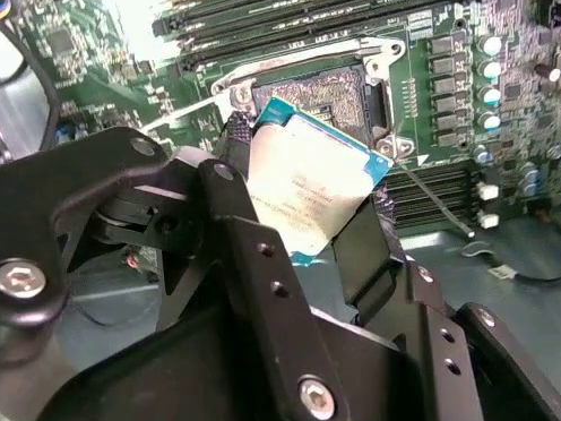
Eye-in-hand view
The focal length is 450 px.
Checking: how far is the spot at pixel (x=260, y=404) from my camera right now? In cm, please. 6.1
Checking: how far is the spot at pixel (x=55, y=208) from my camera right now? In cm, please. 7.4
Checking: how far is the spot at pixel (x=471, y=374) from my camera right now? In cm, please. 8.6
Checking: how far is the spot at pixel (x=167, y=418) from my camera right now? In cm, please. 5.6
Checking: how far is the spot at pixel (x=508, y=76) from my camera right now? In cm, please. 23.5
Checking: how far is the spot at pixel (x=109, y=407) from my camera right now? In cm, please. 5.3
